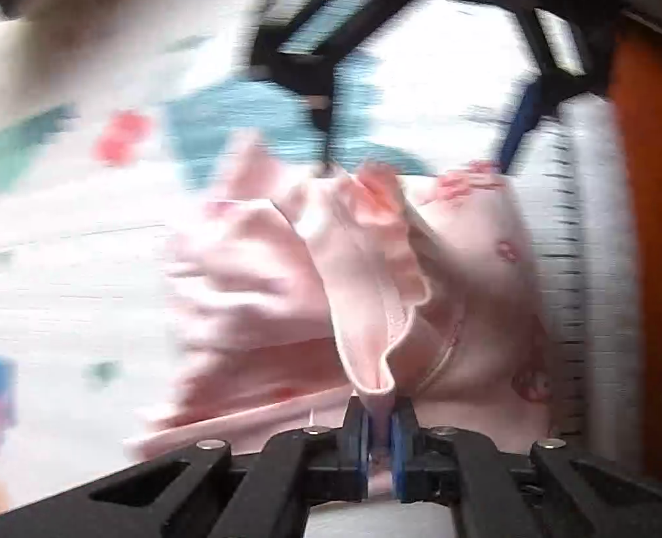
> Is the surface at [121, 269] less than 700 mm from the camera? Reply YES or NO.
YES.
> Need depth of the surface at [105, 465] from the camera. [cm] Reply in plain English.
In camera coordinates, the surface at [105, 465] has a depth of 28.9 cm.
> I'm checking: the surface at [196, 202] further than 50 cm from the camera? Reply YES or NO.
NO.
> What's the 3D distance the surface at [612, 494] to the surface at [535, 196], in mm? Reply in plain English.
distance from the surface at [612, 494] to the surface at [535, 196] is roughly 208 mm
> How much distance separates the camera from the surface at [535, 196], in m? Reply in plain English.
The distance between the lens and the surface at [535, 196] is 0.251 m.
